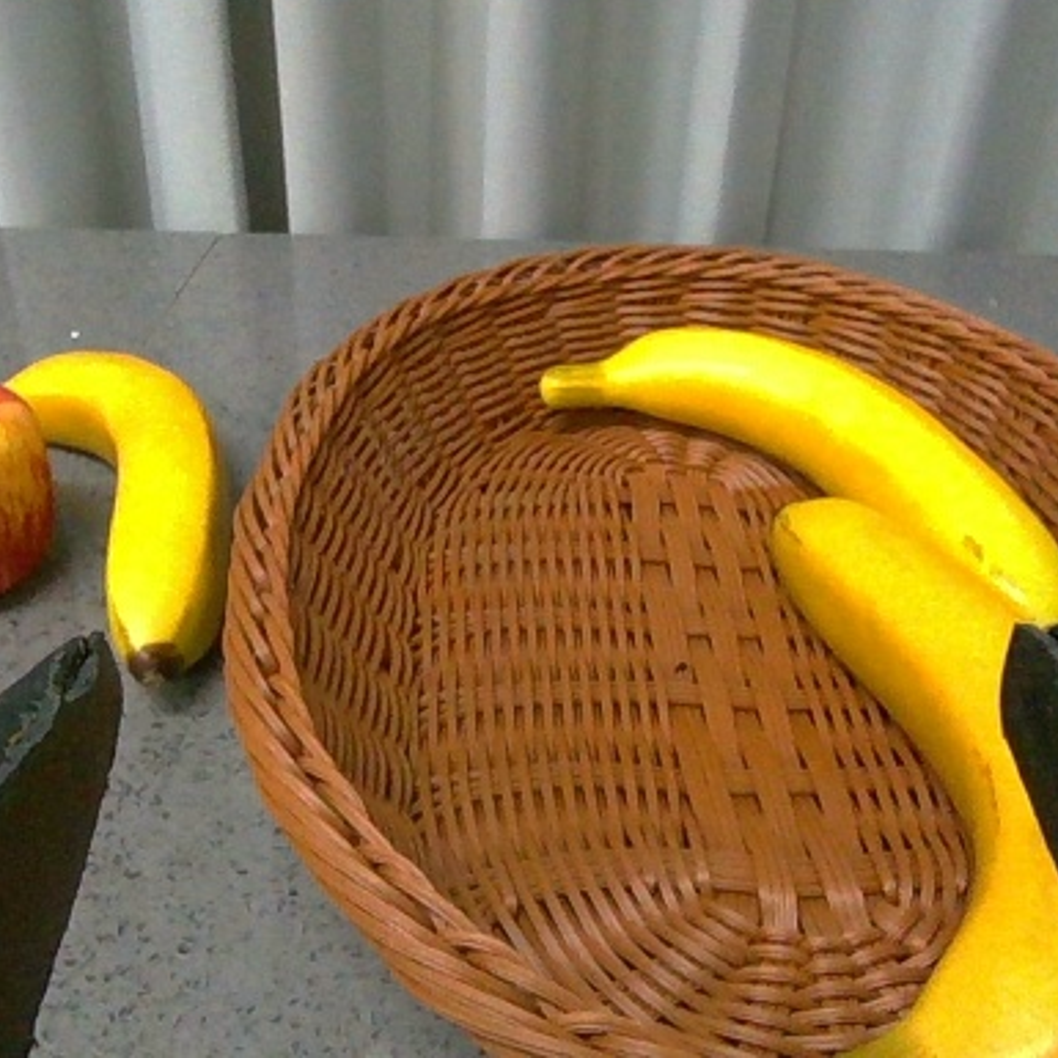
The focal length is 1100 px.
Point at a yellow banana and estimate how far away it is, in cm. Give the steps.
Location: (776, 397)
Edges: (621, 349), (1054, 539)
Size in pixels = sqrt((1054 - 621)^2 + (539 - 349)^2) = 473 px
Actual size ≈ 15.8 cm
Distance from the camera = focal length * actual size / size in pixels = 1100 * 15.8 / 473 = 36.7 cm
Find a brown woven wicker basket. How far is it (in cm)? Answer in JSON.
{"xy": [616, 817], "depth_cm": 26.9}
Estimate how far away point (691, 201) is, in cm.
64.2
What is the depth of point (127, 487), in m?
0.346
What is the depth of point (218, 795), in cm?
28.3
